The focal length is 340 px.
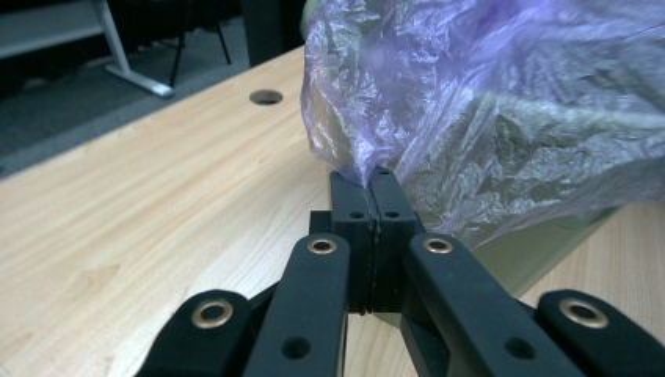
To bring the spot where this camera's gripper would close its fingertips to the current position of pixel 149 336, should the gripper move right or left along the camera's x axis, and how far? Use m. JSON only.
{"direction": "left", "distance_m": 0.138}

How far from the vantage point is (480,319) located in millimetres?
53

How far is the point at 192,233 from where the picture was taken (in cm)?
30.7

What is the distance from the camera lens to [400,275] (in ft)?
0.274

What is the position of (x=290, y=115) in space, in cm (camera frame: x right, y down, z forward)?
(-5.6, -10.1, 47.3)

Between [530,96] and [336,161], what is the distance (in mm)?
66

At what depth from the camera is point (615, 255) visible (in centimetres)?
32.3

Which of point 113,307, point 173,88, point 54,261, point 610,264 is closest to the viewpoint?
point 113,307

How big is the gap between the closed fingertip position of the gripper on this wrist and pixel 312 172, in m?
0.275

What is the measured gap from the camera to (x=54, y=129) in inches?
58.47

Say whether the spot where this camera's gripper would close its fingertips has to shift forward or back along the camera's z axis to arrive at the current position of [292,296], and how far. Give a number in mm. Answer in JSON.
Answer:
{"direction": "back", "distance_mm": 54}

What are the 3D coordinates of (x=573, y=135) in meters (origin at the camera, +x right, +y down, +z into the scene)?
(0.075, -0.016, 0.104)

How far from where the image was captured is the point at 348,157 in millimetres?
104

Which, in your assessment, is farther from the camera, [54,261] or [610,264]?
[610,264]

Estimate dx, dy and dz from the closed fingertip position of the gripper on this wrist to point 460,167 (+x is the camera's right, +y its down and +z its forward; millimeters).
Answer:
(35, -14, 6)

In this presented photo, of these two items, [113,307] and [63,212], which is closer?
[113,307]

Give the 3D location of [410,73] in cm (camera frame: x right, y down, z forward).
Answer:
(2.7, -3.9, 11.5)

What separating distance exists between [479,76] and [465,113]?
1.5cm

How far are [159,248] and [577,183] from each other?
0.978 feet

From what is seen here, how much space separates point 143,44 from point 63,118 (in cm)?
81.6

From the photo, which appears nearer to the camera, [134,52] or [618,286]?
[618,286]

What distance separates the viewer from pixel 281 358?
1.84 inches

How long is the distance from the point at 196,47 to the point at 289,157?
7.392 feet

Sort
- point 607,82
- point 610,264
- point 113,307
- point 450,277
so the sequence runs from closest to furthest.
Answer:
1. point 450,277
2. point 607,82
3. point 113,307
4. point 610,264

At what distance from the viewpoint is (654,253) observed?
0.327 metres

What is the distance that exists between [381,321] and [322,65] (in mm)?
207

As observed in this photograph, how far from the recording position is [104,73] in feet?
6.278
